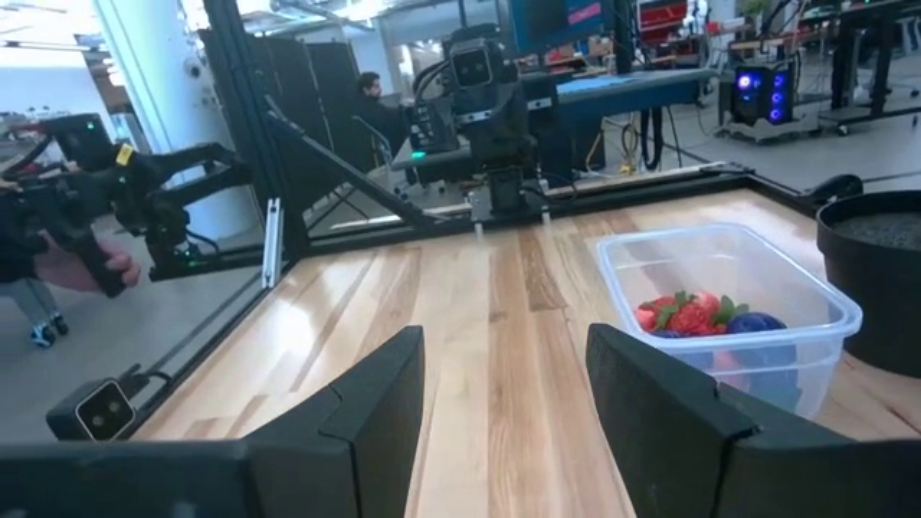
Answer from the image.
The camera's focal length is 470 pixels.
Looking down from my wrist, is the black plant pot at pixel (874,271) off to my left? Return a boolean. False
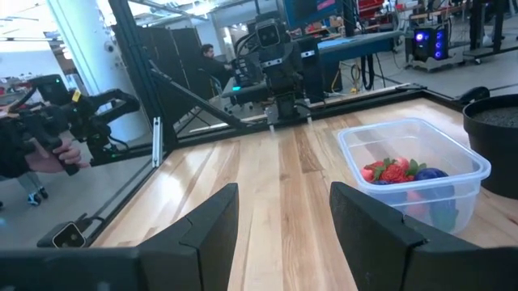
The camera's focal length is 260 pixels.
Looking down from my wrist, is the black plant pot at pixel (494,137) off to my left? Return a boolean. False
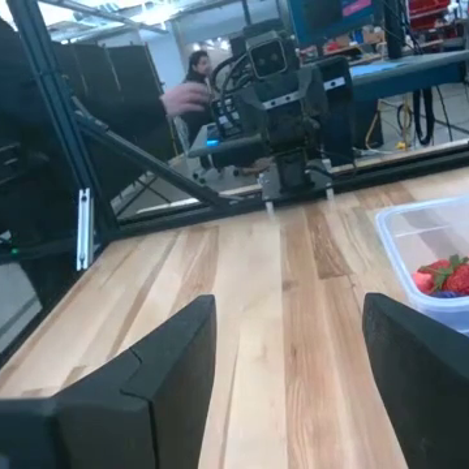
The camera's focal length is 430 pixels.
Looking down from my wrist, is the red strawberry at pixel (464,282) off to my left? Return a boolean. False
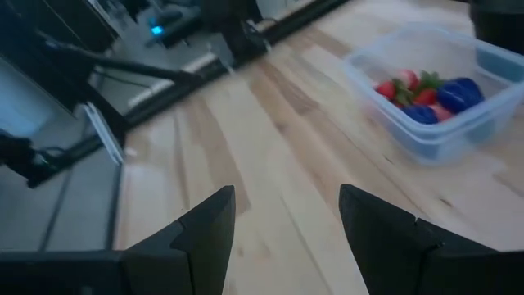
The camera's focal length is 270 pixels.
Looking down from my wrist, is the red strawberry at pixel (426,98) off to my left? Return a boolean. False
